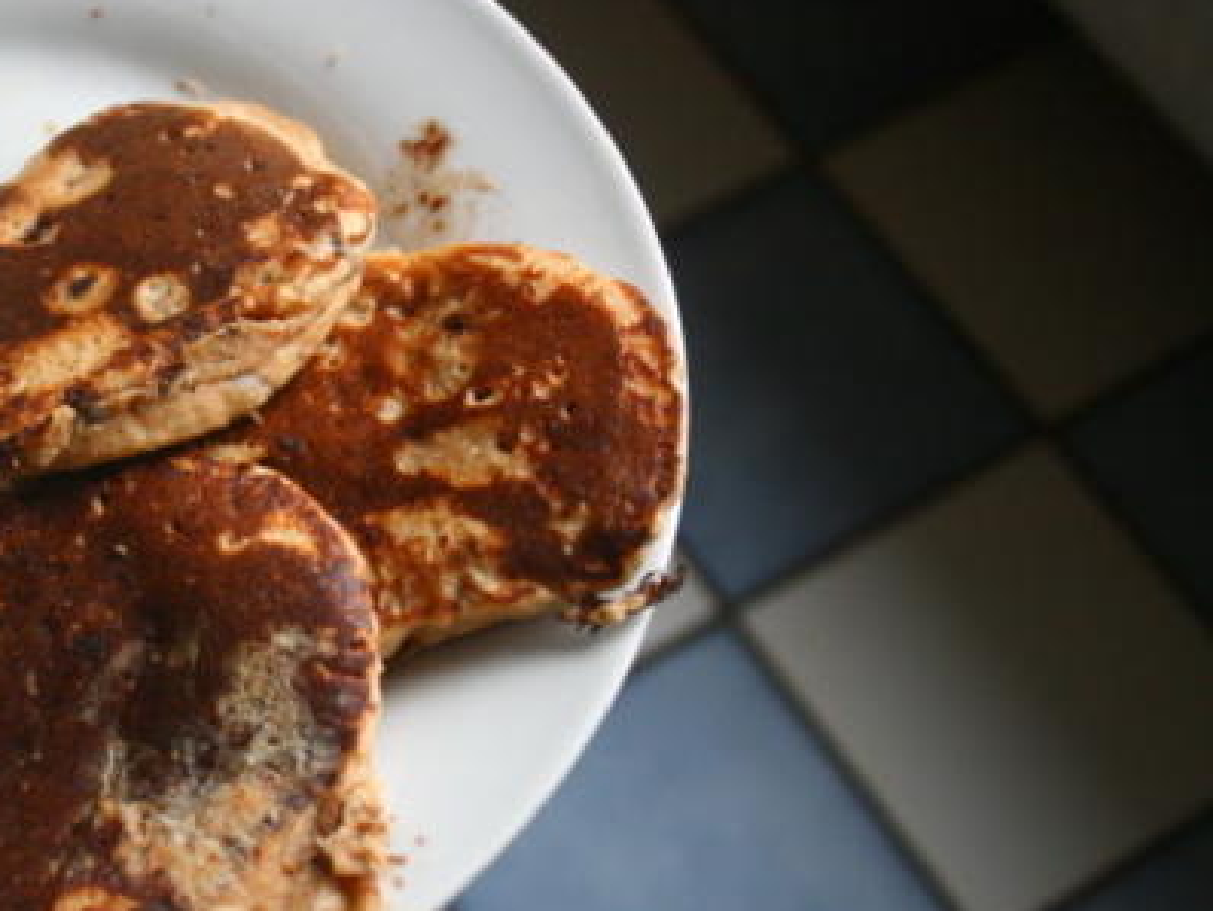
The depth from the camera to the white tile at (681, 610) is one hundred thirty-six centimetres.
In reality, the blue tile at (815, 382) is eighteen centimetres wide.
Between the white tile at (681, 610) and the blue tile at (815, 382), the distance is fourteen centimetres.
